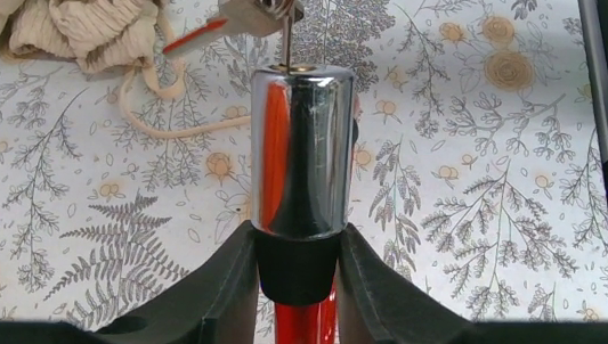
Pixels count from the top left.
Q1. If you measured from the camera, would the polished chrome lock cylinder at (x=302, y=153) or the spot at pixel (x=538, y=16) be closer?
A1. It looks like the polished chrome lock cylinder at (x=302, y=153) is nearer.

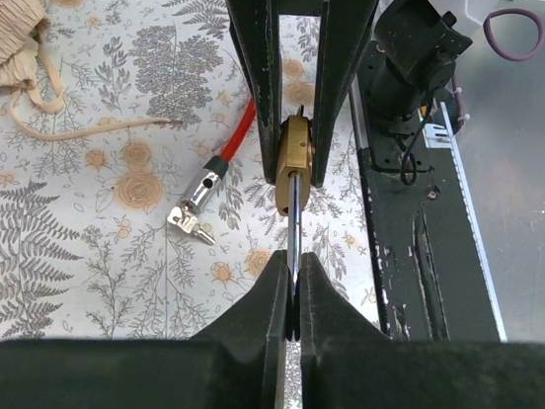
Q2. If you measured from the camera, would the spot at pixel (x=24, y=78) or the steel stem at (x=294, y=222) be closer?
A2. It looks like the steel stem at (x=294, y=222) is nearer.

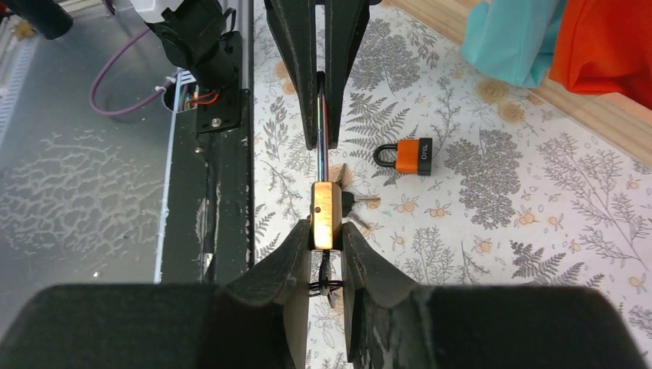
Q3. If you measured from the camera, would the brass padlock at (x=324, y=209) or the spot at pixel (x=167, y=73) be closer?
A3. It looks like the brass padlock at (x=324, y=209) is nearer.

